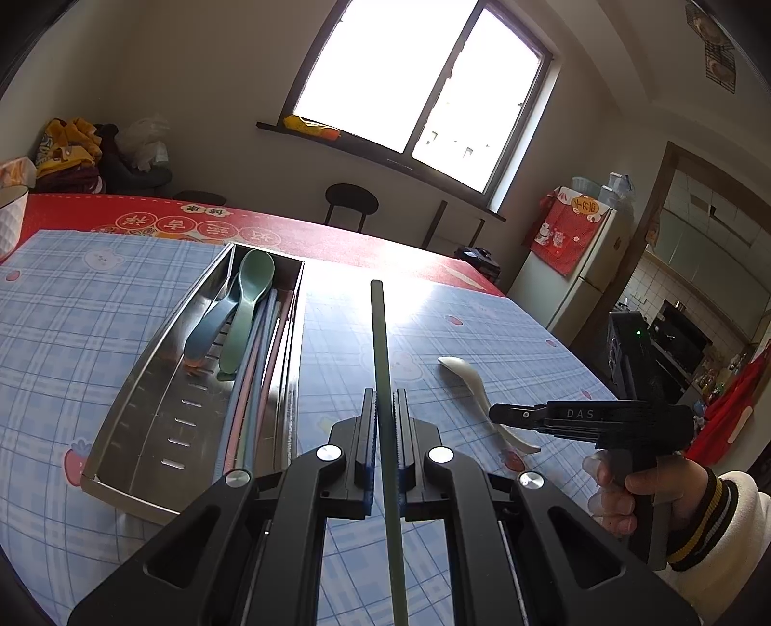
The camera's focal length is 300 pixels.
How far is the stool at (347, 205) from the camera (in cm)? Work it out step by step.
True size ≈ 22.6 cm
Edge pixels: (326, 201), (375, 212)
Size in the image = √((375 − 326)² + (212 − 201)²) = 50 px
Distance = focal length × true size ÷ size in the image = 300 × 22.6 ÷ 50 = 135.6 cm
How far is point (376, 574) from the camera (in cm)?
11.5
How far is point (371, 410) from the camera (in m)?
0.104
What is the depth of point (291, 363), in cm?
17.7
